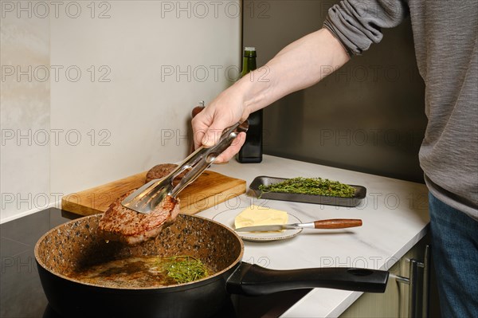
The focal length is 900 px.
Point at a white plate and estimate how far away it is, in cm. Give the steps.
Pixel: (256, 235)
Edges: (213, 218), (301, 231)
Apparent span = √((301 − 213)² + (231 − 218)²) = 89 px
Physical span ≈ 15.0 cm
Depth = focal length × physical span / apparent span = 900 × 15.0 / 89 = 151.7 cm
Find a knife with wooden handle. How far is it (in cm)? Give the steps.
Pixel: (310, 225)
Edges: (235, 229), (361, 221)
Apparent span = √((361 − 235)² + (229 − 221)²) = 126 px
Physical span ≈ 21.4 cm
Depth = focal length × physical span / apparent span = 900 × 21.4 / 126 = 152.9 cm
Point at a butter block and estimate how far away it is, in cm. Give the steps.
Pixel: (260, 217)
Edges: (234, 219), (287, 215)
Apparent span = √((287 − 234)² + (219 − 215)²) = 53 px
Physical span ≈ 9.1 cm
Depth = focal length × physical span / apparent span = 900 × 9.1 / 53 = 154.5 cm
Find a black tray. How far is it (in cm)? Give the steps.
Pixel: (305, 197)
Edges: (249, 187), (361, 200)
Apparent span = √((361 − 249)² + (200 − 187)²) = 113 px
Physical span ≈ 21.2 cm
Depth = focal length × physical span / apparent span = 900 × 21.2 / 113 = 168.8 cm
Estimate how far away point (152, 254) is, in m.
1.420
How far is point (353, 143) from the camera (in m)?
1.941
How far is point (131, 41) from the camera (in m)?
1.760
